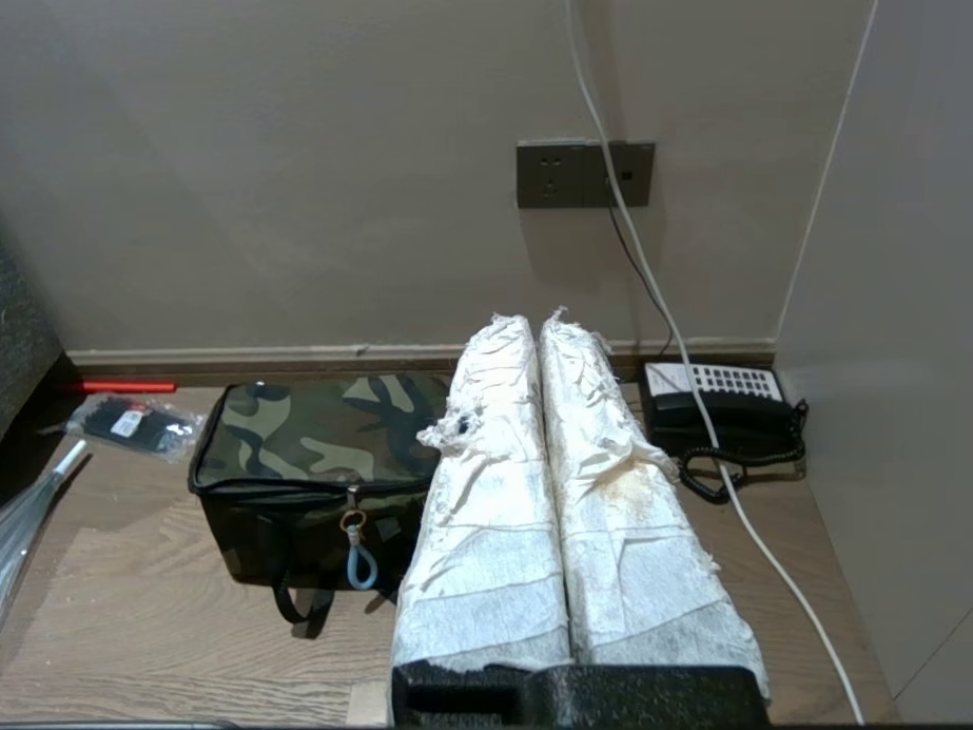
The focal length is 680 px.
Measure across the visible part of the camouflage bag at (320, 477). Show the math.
Actual size ~ 28.4 cm
Edge pixels: (315, 380), (328, 602)
Size in pixels = sqrt((328 - 315)**2 + (602 - 380)**2) = 222 px
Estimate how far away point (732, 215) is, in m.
0.922
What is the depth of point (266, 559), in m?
0.828
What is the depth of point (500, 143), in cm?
86.2
